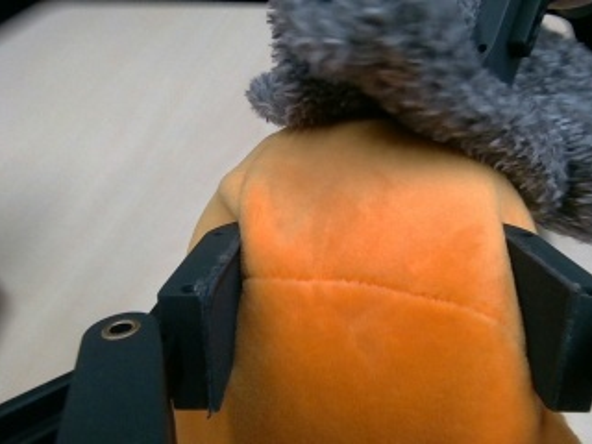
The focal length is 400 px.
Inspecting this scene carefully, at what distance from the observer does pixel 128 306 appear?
218 millimetres

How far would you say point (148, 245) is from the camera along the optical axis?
24.4cm

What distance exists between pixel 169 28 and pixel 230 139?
22.3 cm

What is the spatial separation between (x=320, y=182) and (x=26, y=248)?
23.9cm

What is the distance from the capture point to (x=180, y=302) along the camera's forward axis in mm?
67

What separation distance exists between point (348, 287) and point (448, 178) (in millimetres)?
32

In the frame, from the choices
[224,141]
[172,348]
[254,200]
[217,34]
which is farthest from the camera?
[217,34]

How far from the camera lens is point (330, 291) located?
0.253 feet

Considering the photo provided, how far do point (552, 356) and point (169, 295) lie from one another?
6.5cm

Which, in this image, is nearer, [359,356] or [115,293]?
[359,356]

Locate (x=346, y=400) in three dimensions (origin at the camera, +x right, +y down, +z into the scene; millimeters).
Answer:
(9, 33, 73)

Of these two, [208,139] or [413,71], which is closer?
[413,71]

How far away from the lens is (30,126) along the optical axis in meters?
0.348

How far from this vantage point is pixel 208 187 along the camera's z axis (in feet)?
0.885

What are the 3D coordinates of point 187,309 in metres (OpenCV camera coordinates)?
(-0.017, 0.014, 0.067)

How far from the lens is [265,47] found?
1.274 feet

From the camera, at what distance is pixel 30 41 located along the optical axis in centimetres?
46.5

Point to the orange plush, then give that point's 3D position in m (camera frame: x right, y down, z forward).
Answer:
(374, 306), at (0.015, 0.016, 0.074)
